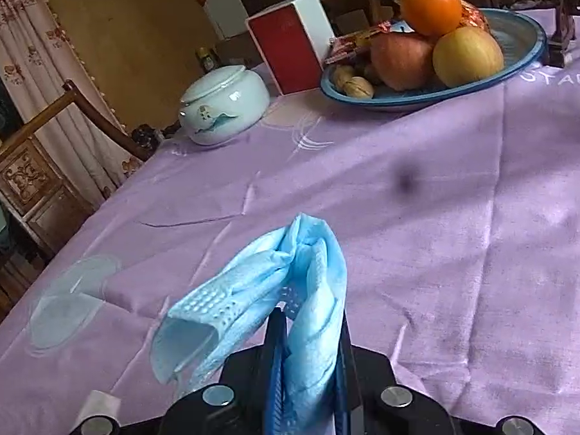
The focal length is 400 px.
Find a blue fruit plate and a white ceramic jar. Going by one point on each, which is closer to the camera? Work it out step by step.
Blue fruit plate: at (521, 36), depth: about 42.9 cm
White ceramic jar: at (221, 103), depth: about 52.0 cm
Compare the depths: 42.9 < 52.0
Closer to the camera: blue fruit plate
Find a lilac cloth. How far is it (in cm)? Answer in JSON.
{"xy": [539, 237], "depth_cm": 22.1}
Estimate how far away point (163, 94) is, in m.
2.137
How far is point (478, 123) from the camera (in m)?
0.343
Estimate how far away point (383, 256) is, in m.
0.266
